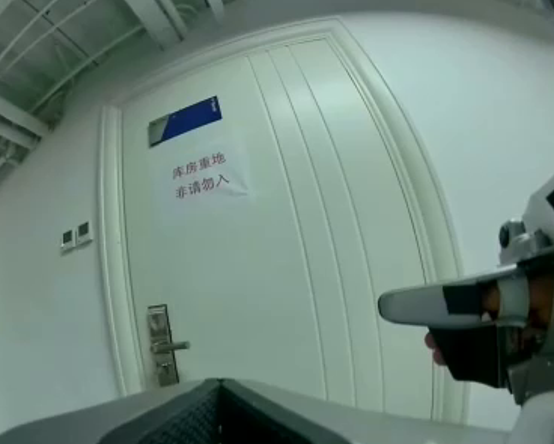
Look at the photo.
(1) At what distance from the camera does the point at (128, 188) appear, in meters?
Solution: 0.721 meters
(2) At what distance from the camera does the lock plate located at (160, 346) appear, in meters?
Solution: 0.524 meters
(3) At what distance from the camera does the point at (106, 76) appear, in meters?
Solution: 0.945 meters
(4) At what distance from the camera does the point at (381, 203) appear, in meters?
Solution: 0.643 meters
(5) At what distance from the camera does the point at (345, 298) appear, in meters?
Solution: 0.583 meters
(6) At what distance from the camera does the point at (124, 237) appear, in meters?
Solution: 0.674 meters
